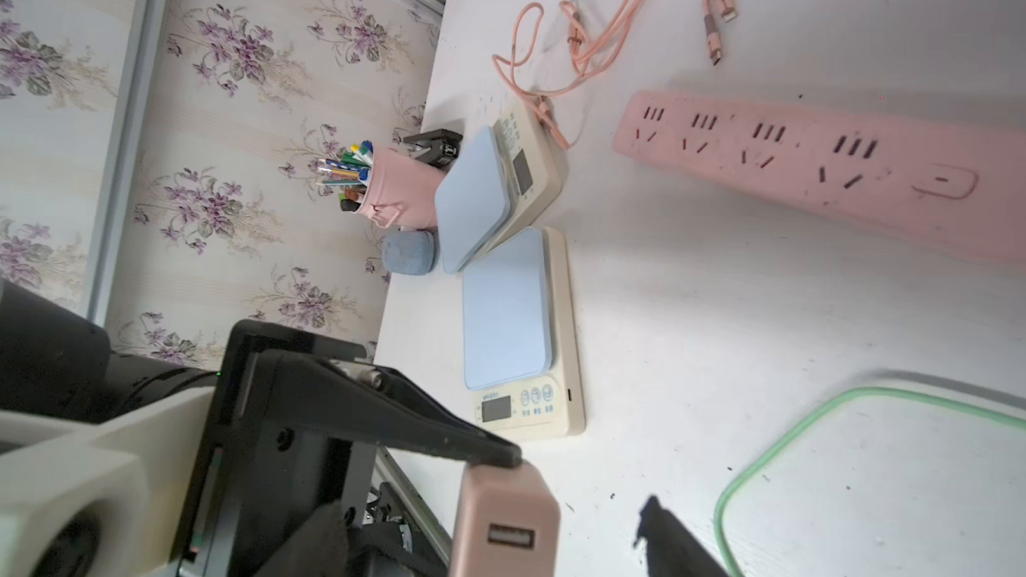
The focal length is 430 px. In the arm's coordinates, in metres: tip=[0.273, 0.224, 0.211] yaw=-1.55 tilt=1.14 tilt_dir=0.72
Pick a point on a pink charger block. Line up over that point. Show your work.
Pink charger block: pixel (501, 570)
Spot straight below the gripper: (562, 522)
Error right in the image: about -0.011 m
Error up in the image: about -0.012 m
Image right, in the arm's axes = (cos(yaw), sin(yaw)) = (cos(-1.55), sin(-1.55)) = (0.021, -1.000)
Image up, in the arm's axes = (-sin(yaw), cos(yaw)) = (1.000, 0.021)
Move = error right * image right + error up * image up = -0.011 * (0.021, -1.000) + (-0.012) * (1.000, 0.021) = (-0.012, 0.011) m
Goal = tip + move = (0.273, 0.224) + (-0.012, 0.011) = (0.261, 0.235) m
Distance to move = sqrt((-0.012)^2 + 0.011^2) = 0.016 m
Lined up before the move (within 0.02 m)? 0.016 < 0.02, so yes
